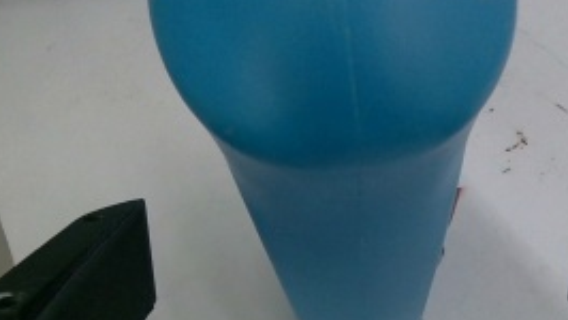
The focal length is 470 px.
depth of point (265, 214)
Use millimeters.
Roughly 76mm.
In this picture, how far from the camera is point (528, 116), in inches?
9.3in or so.
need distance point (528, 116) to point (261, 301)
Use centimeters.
Roughly 16.6cm in a straight line.
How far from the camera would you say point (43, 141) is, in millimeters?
I'd say 277mm.
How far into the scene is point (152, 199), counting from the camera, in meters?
Approximately 0.243m.
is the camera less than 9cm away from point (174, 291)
no
